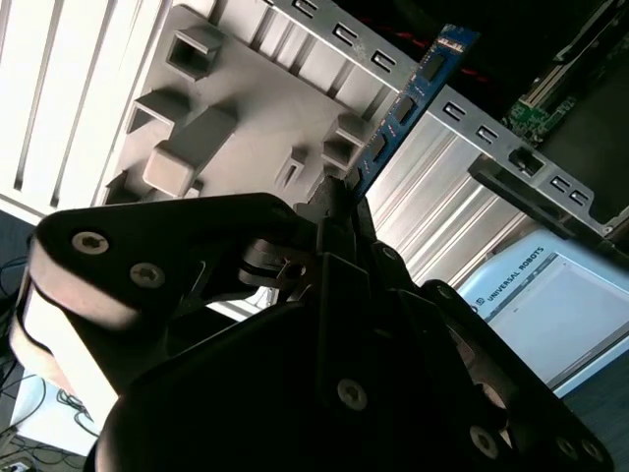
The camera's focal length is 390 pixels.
What distance separates the spot at pixel column 530, row 219 from the camera? -> 40.9cm
What distance is the spot at pixel column 149, row 92 from the camera at? -> 34.7cm
Estimate the depth separation of the spot at pixel column 592, row 315 relative to the spot at pixel column 272, row 68. -> 10.5cm
Looking at this photo, what's the depth of the spot at pixel column 253, row 375? -> 6.9cm
camera to the spot at pixel column 355, row 52 distance pls -> 18.3cm
How far off is the spot at pixel column 357, row 253 from whoever took this picture? -> 13.1cm
